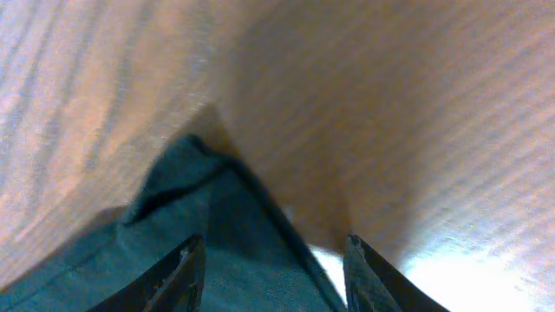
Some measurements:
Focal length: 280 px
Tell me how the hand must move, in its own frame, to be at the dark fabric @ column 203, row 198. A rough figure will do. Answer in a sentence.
The arm brings its fingertips to the dark fabric @ column 203, row 198 by translating the gripper 26 millimeters to the left, 13 millimeters up and 16 millimeters forward.
